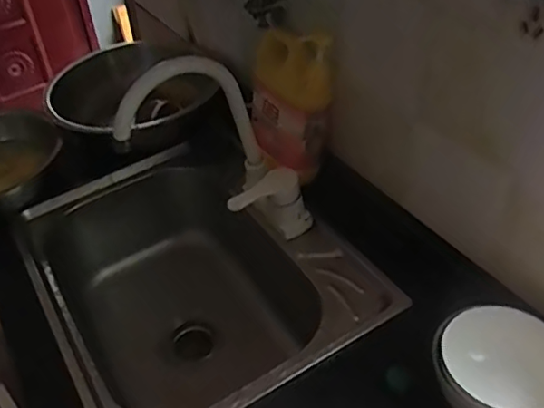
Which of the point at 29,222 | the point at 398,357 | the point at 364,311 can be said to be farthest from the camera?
the point at 29,222

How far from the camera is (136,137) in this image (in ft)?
3.081

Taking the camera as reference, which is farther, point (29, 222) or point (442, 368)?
point (29, 222)

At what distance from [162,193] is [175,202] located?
0.034 metres

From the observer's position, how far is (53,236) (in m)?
0.970

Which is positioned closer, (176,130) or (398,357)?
(398,357)

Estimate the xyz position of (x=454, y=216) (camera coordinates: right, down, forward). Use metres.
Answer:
(0.230, 0.015, 0.736)

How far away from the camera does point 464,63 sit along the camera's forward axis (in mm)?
676

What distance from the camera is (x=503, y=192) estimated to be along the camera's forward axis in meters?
0.675

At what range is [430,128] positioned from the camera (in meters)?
0.739

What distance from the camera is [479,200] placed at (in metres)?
0.704

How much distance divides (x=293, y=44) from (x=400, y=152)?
0.721ft

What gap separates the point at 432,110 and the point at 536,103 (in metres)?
0.129

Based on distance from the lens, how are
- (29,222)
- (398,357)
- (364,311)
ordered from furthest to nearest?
1. (29,222)
2. (364,311)
3. (398,357)

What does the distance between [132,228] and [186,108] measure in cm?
25.0

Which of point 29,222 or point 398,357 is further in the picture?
point 29,222

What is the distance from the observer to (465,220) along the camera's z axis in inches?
28.42

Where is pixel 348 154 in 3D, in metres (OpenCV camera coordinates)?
(0.110, -0.071, 0.833)

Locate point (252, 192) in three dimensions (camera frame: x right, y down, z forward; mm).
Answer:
(-27, -16, 801)

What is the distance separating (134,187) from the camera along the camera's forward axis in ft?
3.295

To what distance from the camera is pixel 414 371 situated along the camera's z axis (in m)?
0.657

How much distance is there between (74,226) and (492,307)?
2.226 feet

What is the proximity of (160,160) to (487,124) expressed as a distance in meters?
0.559
